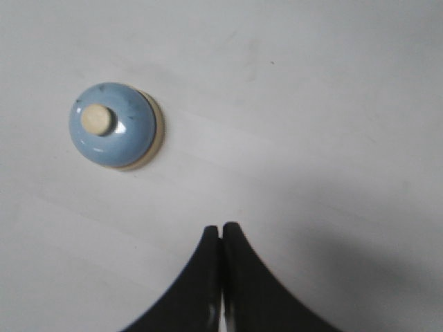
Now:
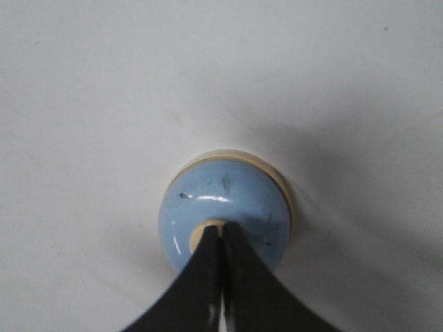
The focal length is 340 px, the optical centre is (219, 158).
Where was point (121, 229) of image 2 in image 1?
[56, 157]
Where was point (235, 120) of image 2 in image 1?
[118, 70]
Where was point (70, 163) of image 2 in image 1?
[18, 119]
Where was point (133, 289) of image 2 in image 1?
[69, 198]
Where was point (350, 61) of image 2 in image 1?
[178, 23]
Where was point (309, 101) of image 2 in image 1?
[160, 50]
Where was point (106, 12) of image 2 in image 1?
[33, 23]
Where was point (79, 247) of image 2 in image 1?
[28, 176]
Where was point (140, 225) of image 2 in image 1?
[68, 151]
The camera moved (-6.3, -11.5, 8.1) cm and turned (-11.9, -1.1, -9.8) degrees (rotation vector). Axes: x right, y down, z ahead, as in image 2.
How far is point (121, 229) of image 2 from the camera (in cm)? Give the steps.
Same point in image 1: (56, 157)
Lens distortion: small
Corrected for the turn = (56, 157) rotated by (11.9, 1.1, 9.8) degrees = (68, 58)
Parallax in y = 58 - 229 = -171 px
Pixels from centre = 58 - 158 = -100 px
Depth = (focal length * move down - pixels from centre * move ahead) / parallax = (340 * (-11.5) - (-100) * 8.1) / (-171) = (-3910 - (-810)) / (-171) = -3100 / (-171) = 18.1 cm
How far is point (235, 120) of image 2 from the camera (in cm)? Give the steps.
Same point in image 1: (118, 70)
Lens distortion: small
Corrected for the turn = (118, 70) rotated by (11.9, 1.1, 9.8) degrees = (141, -27)
Parallax in y = -27 - 120 = -147 px
Pixels from centre = -27 - 158 = -185 px
Depth = (focal length * move down - pixels from centre * move ahead) / parallax = (340 * (-11.5) - (-185) * 8.1) / (-147) = (-3910 - (-1498.5)) / (-147) = -2411.5 / (-147) = 16.4 cm
